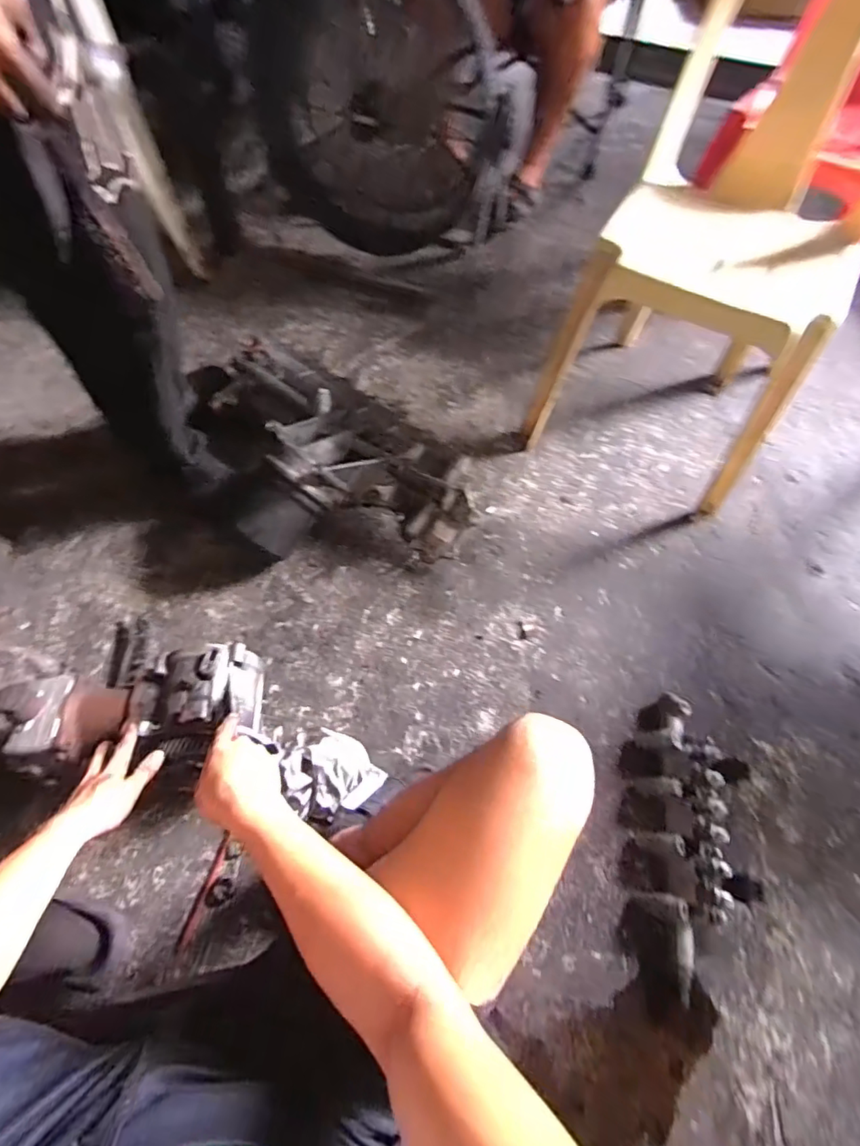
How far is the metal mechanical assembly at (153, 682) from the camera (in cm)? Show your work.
Edge pixels: (0, 702), (263, 687)
Actual size ~ 37.5 cm
Size in the image = sqrt((263 - 0)**2 + (702 - 687)**2) = 263 px
Focal length ~ 530 px
Distance from the camera = focal length * actual size / size in the image = 530 * 37.5 / 263 = 75.6 cm
